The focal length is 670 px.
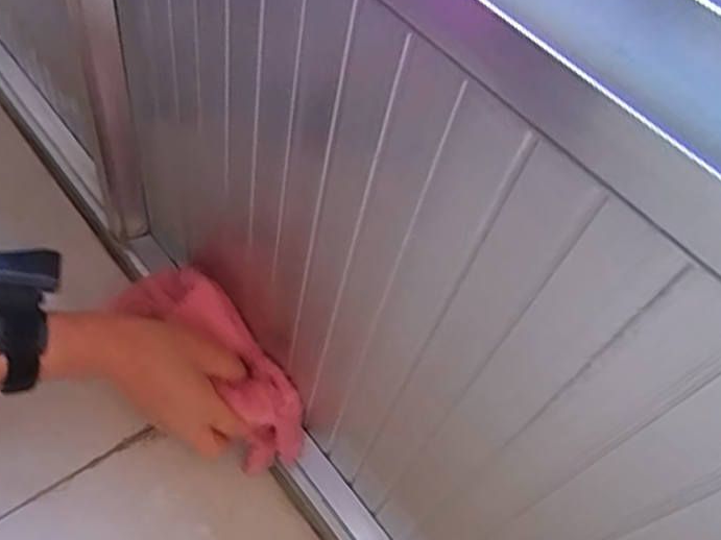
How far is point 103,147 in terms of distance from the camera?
0.537m

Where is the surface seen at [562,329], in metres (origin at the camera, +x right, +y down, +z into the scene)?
(0.070, 0.023, 0.258)

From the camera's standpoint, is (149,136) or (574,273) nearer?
(574,273)

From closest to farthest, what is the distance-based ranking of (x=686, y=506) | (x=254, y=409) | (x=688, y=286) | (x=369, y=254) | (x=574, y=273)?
(x=688, y=286)
(x=574, y=273)
(x=686, y=506)
(x=369, y=254)
(x=254, y=409)

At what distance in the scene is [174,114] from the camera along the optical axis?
459 mm

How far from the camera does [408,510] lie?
18.55 inches

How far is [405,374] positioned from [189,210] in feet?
0.831

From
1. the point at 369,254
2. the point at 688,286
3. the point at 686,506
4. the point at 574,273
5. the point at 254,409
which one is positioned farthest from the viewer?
the point at 254,409

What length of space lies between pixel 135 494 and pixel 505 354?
36.9 cm

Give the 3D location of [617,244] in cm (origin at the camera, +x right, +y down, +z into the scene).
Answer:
(7.1, -0.6, 21.4)

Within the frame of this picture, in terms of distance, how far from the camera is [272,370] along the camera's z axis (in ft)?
1.665

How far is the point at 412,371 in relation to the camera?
1.158ft

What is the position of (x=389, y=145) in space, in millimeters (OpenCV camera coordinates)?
(9, -48, 285)

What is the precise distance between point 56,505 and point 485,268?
1.385ft

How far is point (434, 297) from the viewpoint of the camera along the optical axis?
30.9 cm

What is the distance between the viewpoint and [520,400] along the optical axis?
301 mm

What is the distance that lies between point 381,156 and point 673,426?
14.6cm

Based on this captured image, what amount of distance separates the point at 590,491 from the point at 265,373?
26.3 cm

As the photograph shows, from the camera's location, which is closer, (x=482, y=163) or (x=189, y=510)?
(x=482, y=163)

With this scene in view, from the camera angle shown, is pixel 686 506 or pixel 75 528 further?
pixel 75 528

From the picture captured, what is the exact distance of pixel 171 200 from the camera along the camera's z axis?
55.0 cm

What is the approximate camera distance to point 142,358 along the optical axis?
447mm

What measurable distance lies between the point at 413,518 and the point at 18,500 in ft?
1.049
